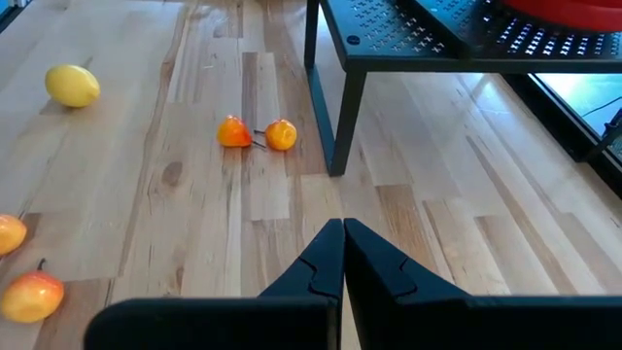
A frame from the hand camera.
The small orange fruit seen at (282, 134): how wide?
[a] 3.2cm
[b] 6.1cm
[a] 3.2cm
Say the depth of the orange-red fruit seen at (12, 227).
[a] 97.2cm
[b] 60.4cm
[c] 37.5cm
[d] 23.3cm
[d] 23.3cm
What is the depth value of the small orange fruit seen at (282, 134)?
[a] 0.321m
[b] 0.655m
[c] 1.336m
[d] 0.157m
[a] 0.321m
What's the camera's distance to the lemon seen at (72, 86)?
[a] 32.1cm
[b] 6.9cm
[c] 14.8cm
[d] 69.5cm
[a] 32.1cm
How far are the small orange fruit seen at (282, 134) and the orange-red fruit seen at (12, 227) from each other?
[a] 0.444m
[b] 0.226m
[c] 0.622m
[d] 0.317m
[b] 0.226m
